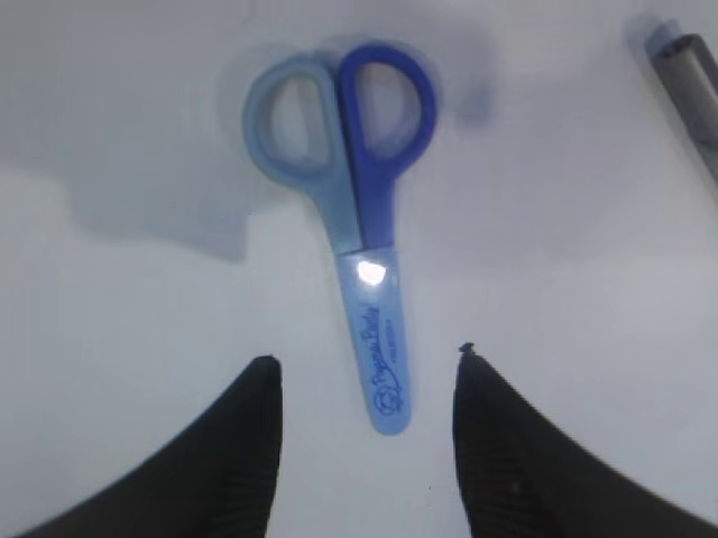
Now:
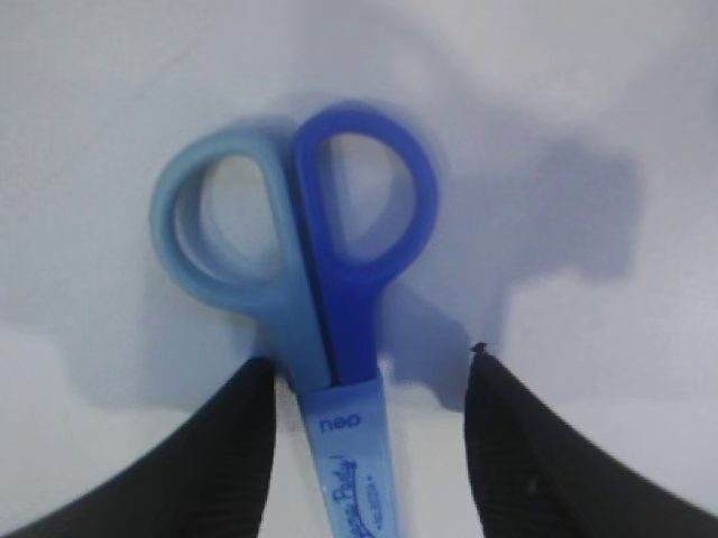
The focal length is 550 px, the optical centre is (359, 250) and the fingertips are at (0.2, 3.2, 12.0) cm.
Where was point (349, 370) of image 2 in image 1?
[374, 237]
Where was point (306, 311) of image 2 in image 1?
[346, 189]
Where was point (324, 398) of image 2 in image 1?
[356, 258]
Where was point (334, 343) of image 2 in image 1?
[364, 216]
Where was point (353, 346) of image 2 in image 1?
[377, 219]
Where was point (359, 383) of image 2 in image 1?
[381, 248]
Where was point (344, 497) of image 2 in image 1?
[370, 336]
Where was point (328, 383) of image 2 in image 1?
[358, 246]
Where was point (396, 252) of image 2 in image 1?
[406, 154]
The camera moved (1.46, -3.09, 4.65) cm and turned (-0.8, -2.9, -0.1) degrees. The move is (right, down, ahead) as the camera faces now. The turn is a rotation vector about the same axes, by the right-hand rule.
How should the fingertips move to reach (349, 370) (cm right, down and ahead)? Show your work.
Match in image 1: (374, 237)
Lens distortion: small
With the camera's turn undone = (374, 237) rotated by (0.8, 2.9, 0.1) degrees = (402, 229)
Disparity in y = 229 − 370 = -141 px
Pixels from centre = 229 − 250 = -21 px
Depth = (focal length × move down − pixels from centre × move ahead) ÷ disparity = (550 × (-3.09) − (-21) × 4.65) ÷ (-141) = (-1699.5 − (-97.65)) ÷ (-141) = -1601.85 ÷ (-141) = 11.4 cm
Right of the camera = (x − centre x) × depth ÷ focal length = (349 − 359) × 11.4 ÷ 550 = -0.2 cm
Down from the camera = (y − centre y) × depth ÷ focal length = (370 − 250) × 11.4 ÷ 550 = 2.5 cm
Offset = (right, down, depth) − fingertips = (-0.2, 2.5, 11.4) − (0.2, 3.2, 12.0) = (-0.4, -0.7, -0.6) cm
Is that point where the fingertips would close? yes
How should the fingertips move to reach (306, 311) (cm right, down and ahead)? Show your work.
Match in image 1: (346, 189)
Lens distortion: small
With the camera's turn undone = (346, 189) rotated by (0.8, 2.9, 0.1) degrees = (374, 181)
Disparity in y = 181 − 311 = -130 px
Pixels from centre = 181 − 250 = -69 px
Depth = (focal length × move down − pixels from centre × move ahead) ÷ disparity = (550 × (-3.09) − (-69) × 4.65) ÷ (-130) = (-1699.5 − (-320.85)) ÷ (-130) = -1378.65 ÷ (-130) = 10.6 cm
Right of the camera = (x − centre x) × depth ÷ focal length = (306 − 359) × 10.6 ÷ 550 = -1.0 cm
Down from the camera = (y − centre y) × depth ÷ focal length = (311 − 250) × 10.6 ÷ 550 = 1.2 cm
Offset = (right, down, depth) − fingertips = (-1.0, 1.2, 10.6) − (0.2, 3.2, 12.0) = (-1.2, -2.0, -1.4) cm
Is that point where the fingertips would close? no
